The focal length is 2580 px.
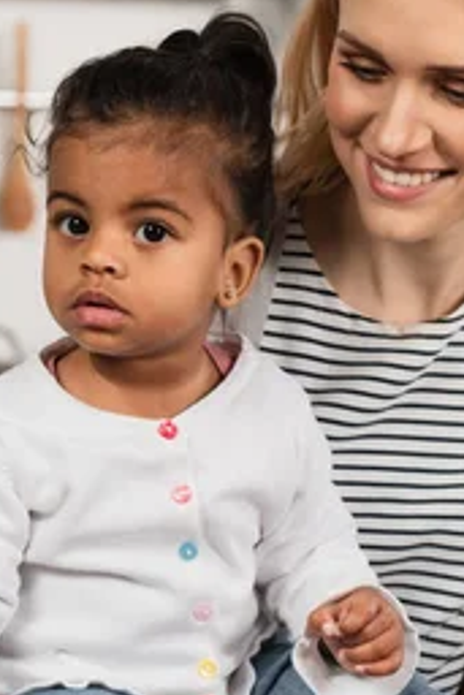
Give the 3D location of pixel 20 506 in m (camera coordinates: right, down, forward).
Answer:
(-0.13, 0.10, 1.63)

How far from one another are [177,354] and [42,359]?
0.09 meters

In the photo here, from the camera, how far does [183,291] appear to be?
163 cm

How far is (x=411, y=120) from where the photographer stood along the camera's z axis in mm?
1762

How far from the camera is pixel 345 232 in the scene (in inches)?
80.4

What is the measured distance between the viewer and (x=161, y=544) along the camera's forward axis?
1666mm

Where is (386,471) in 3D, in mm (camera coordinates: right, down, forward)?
(120, 95, 2002)

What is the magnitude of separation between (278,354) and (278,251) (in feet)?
0.27

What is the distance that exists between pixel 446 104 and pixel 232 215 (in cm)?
19

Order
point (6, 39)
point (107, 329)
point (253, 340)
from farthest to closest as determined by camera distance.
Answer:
point (6, 39) → point (253, 340) → point (107, 329)

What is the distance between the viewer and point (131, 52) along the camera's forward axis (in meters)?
1.68

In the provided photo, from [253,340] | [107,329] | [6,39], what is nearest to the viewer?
[107,329]

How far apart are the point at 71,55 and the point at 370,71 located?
232 centimetres

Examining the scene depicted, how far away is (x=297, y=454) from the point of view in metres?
1.73

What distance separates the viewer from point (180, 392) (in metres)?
1.70

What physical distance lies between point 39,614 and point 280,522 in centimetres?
18

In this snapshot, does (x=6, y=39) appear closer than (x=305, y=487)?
No

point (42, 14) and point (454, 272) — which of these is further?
point (42, 14)

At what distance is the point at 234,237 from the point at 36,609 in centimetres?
28

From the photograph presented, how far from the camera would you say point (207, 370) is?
5.70 ft

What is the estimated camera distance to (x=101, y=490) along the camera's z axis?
1.65m

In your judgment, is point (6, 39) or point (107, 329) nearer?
point (107, 329)

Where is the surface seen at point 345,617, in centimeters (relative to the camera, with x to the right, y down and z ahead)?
(7, 17, 167)
